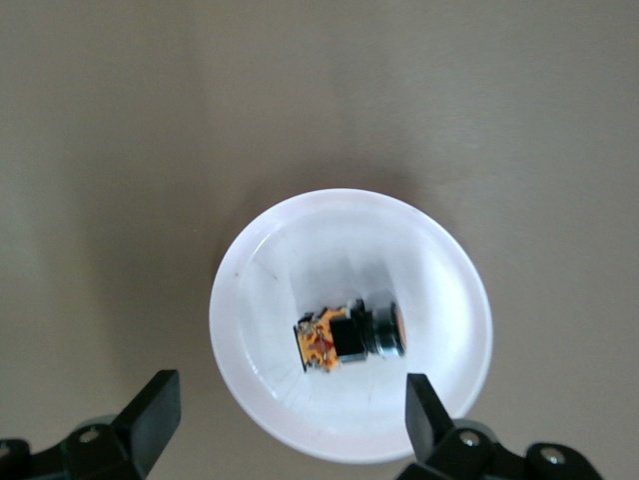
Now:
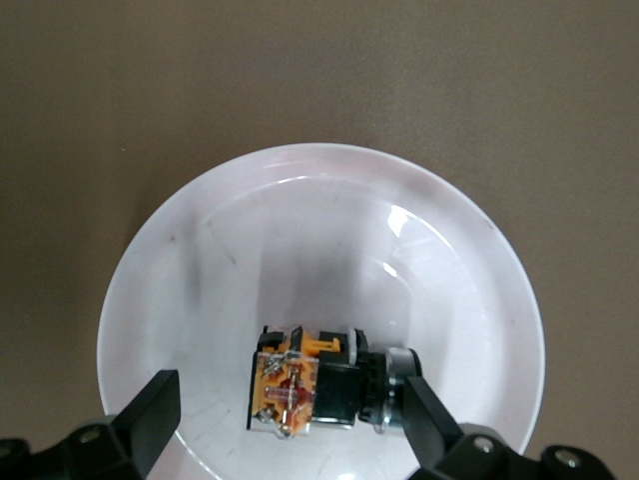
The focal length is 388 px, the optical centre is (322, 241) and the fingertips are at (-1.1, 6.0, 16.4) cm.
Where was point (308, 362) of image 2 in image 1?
[324, 323]
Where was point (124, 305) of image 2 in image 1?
[221, 321]
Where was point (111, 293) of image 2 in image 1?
[212, 316]
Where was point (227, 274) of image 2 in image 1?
[274, 286]
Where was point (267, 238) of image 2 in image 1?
[290, 257]
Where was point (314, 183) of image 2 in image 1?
[308, 216]
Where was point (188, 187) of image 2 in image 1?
[235, 242]
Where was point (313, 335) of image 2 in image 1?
[332, 308]
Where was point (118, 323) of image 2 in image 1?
[221, 333]
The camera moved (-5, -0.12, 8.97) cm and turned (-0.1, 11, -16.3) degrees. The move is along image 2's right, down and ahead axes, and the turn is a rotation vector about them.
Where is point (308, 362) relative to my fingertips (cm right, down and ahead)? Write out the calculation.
Match in image 1: (324, 323)
Lens distortion: small
Without the rotation = (324, 323) rotated by (0.1, -11, 16.3) degrees = (226, 311)
Shift in x = 226 - 308 = -82 px
Pixels from centre = 226 - 322 = -96 px
Depth = (focal length * move right - pixels from centre * move ahead) / shift = (388 * (-5) - (-96) * 8.97) / (-82) = (-1940 - (-861.12)) / (-82) = -1078.88 / (-82) = 13.2 cm
Right of the camera = (x - centre x) * depth / focal length = (308 - 322) * 13.2 / 388 = -0.5 cm
Down from the camera = (y - centre y) * depth / focal length = (362 - 241) * 13.2 / 388 = 4.1 cm
From the fingertips = (right, down, depth) - fingertips = (-0.5, 4.1, 13.2) - (-1.1, 6.0, 16.4) = (0.6, -1.9, -3.2) cm
Would the fingertips close on that exact spot? no
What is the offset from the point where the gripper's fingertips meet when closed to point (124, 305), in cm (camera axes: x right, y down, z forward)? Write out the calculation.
Match in image 1: (221, 321)
Lens distortion: small
Without the rotation = (221, 321) rotated by (0.1, -11, 16.3) degrees = (117, 281)
Shift in y = 281 - 305 = -24 px
Pixels from centre = 281 - 241 = 40 px
Depth = (focal length * move down - pixels from centre * move ahead) / shift = (388 * (-0.12) - 40 * 8.97) / (-24) = (-46.56 - 358.8) / (-24) = -405.36 / (-24) = 16.9 cm
Right of the camera = (x - centre x) * depth / focal length = (124 - 322) * 16.9 / 388 = -8.6 cm
Down from the camera = (y - centre y) * depth / focal length = (305 - 241) * 16.9 / 388 = 2.8 cm
From the fingertips = (right, down, depth) - fingertips = (-8.6, 2.8, 16.9) - (-1.1, 6.0, 16.4) = (-7.5, -3.2, 0.5) cm
Would the fingertips close on that exact spot? no
